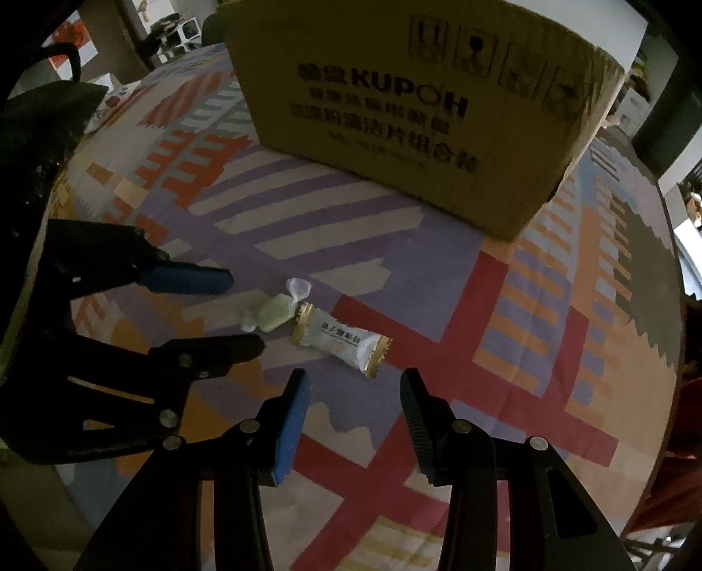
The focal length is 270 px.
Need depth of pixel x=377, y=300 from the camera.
Roughly 16.8 cm.
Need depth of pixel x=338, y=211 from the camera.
Roughly 19.0 cm.
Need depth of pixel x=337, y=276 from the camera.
Roughly 17.5 cm.
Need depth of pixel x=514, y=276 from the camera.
Roughly 16.8 cm.
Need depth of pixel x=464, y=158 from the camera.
Roughly 12.7 cm.
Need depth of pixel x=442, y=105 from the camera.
Roughly 10.3 cm.
